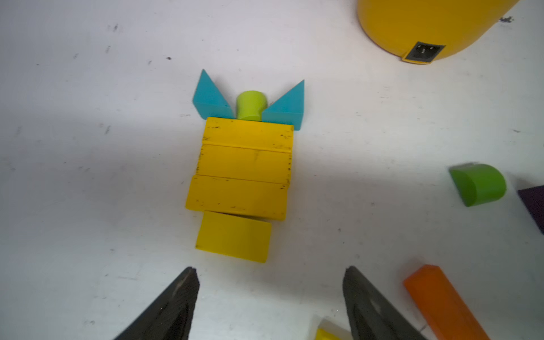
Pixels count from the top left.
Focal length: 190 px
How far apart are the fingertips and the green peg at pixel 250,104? 156 millimeters
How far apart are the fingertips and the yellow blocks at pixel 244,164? 105 millimeters
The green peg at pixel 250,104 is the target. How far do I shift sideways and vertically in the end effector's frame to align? 22 millimeters to the left; 55 millimeters up
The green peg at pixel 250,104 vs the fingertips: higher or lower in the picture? higher
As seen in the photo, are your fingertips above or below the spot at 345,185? below
